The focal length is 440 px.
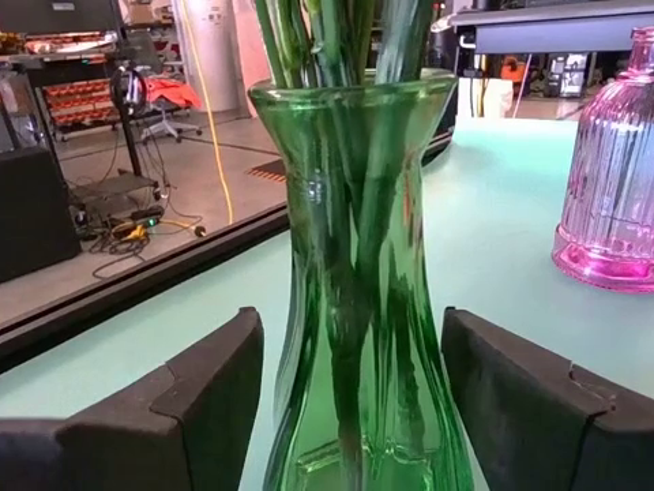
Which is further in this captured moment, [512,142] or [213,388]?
[512,142]

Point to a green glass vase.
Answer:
(360, 205)

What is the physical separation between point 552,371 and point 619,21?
751mm

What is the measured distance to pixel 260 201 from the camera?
284.2 cm

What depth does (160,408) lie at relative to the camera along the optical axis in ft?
0.194

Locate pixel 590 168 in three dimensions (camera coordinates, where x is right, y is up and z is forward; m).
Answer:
(0.137, 0.040, 0.232)

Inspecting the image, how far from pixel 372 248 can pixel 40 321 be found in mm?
207

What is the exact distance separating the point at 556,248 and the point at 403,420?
21.5cm

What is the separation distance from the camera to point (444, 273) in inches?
10.31

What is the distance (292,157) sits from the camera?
74 millimetres

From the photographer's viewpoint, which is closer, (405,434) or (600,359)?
(405,434)

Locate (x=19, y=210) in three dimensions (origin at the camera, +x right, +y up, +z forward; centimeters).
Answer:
(-144.7, 16.4, 202.0)

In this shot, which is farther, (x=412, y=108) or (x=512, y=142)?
(x=512, y=142)

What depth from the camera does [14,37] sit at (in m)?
2.310

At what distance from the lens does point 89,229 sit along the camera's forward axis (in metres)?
2.521

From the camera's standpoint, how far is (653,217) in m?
0.224

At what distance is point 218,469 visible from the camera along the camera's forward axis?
0.073 metres

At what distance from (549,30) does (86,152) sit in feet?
13.114
